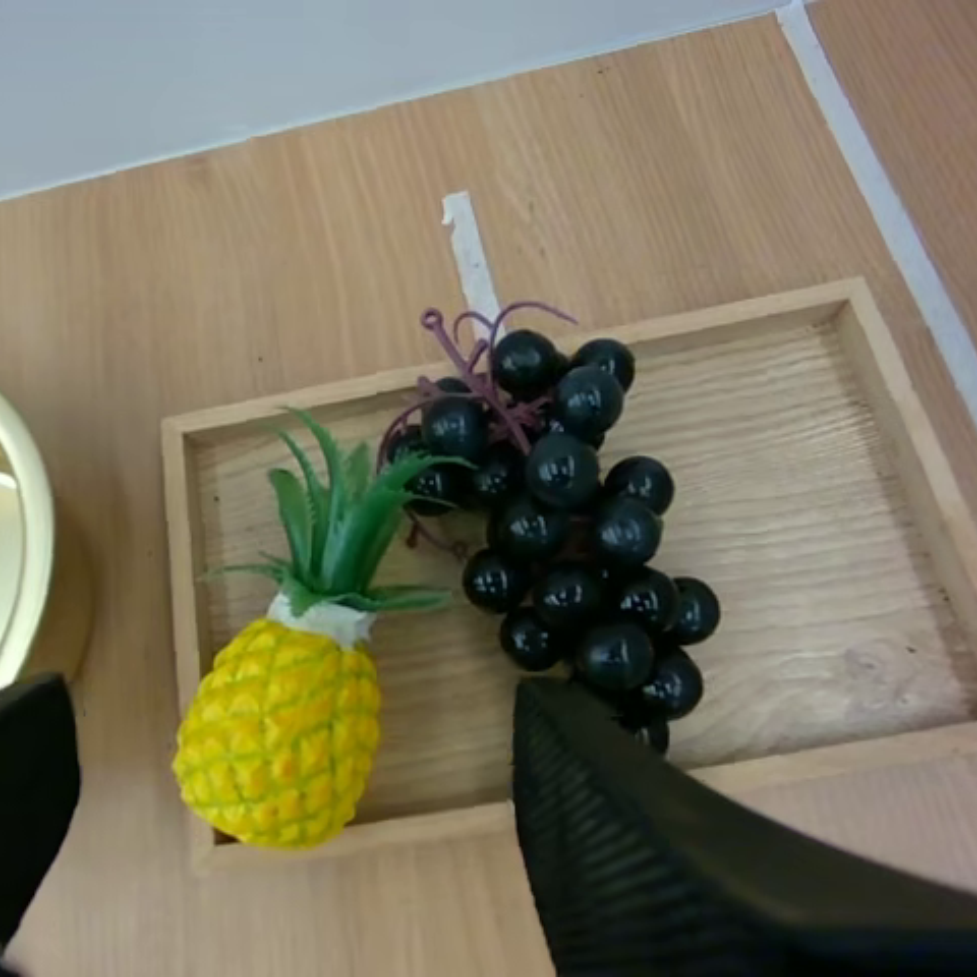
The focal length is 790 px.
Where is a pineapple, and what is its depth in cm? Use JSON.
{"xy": [279, 733], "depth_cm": 21.2}
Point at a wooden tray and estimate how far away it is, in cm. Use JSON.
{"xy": [872, 625], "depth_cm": 25.5}
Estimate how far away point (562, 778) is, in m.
0.09
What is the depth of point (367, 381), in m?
0.29
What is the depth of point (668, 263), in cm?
31.7
